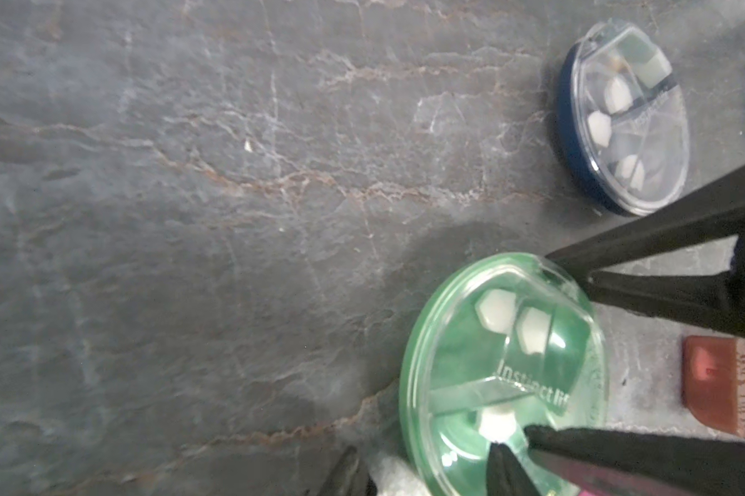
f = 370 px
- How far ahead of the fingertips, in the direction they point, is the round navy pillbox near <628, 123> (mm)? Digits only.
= 98
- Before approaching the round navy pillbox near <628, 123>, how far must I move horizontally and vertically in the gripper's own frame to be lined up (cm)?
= 8.5 right / 6.1 up
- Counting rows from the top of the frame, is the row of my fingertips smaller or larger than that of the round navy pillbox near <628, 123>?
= larger
